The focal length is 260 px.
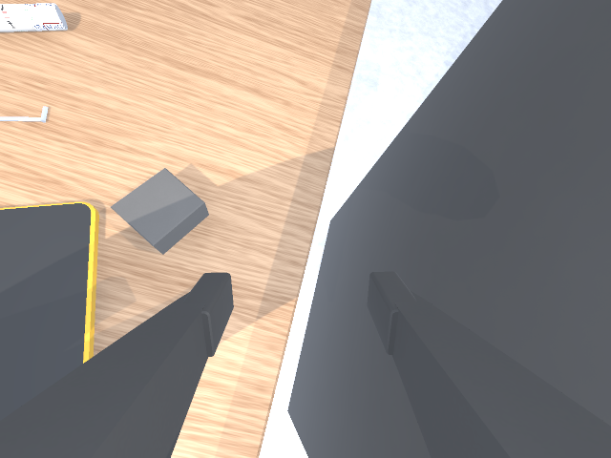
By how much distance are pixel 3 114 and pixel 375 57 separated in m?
1.77

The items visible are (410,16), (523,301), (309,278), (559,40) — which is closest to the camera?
(523,301)

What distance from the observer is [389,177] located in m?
0.59

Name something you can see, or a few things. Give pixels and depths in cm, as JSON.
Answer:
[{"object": "phone", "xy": [45, 296], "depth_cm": 16.3}, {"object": "hex key", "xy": [41, 118], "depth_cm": 20.5}, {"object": "battery", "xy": [31, 17], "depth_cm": 22.1}, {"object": "block", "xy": [161, 210], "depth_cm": 17.9}]

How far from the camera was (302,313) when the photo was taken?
38.82 inches

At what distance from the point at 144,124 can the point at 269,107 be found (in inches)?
4.38

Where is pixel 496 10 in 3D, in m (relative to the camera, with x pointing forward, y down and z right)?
(0.371, -0.308, 0.270)

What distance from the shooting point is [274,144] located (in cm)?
24.3

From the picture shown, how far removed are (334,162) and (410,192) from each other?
820mm

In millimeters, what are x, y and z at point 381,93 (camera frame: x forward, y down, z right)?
(1472, -760, 424)

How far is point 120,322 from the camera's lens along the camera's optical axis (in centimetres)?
17.3

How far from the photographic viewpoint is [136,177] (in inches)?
8.16

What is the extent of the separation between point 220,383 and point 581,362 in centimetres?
22.9

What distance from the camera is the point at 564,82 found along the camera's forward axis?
233mm

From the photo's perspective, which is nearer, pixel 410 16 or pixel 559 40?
pixel 559 40

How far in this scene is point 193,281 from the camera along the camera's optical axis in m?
0.19

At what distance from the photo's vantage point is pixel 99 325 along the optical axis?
0.17m

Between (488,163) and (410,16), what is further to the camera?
(410,16)
